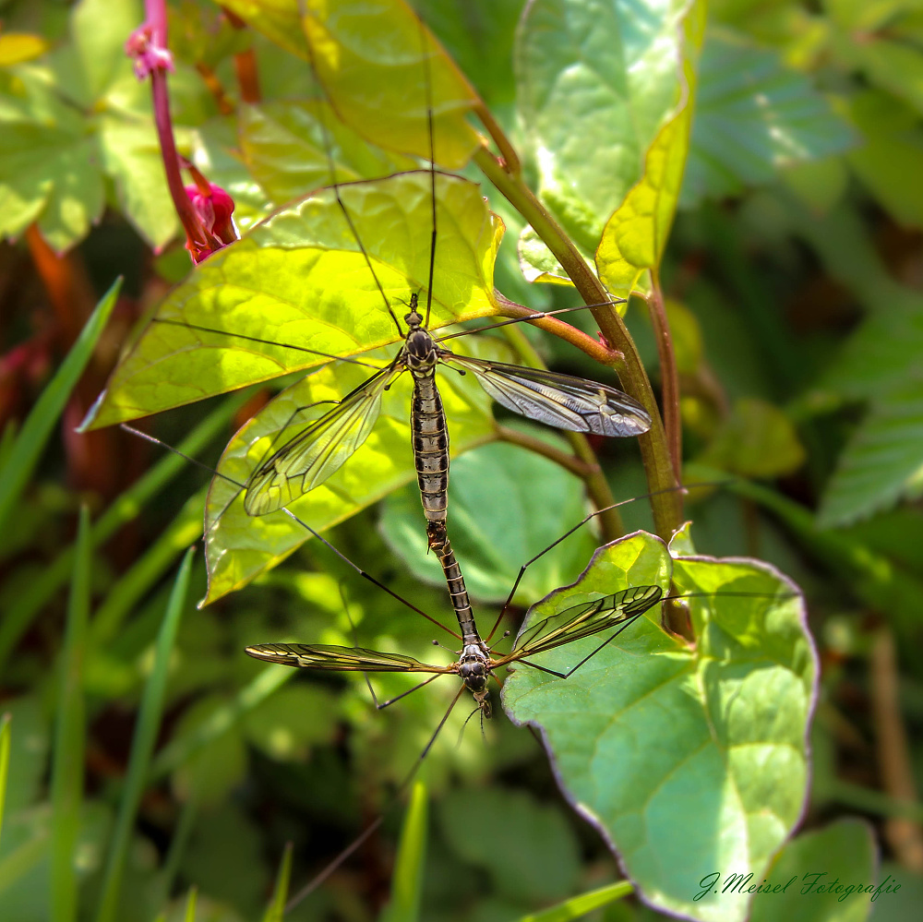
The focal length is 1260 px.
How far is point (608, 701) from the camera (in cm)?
9.9
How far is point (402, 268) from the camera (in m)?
0.10
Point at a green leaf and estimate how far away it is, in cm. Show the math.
Position in the image: (309, 290)
Endpoints: (84, 423), (486, 209)
Apparent size = sqrt((486 - 84)^2 + (423 - 209)^2) = 455 px
Real size: about 3.6 cm
Depth = focal length * real size / apparent size = 1260 * 3.6 / 455 = 10.0 cm
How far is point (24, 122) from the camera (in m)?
0.14
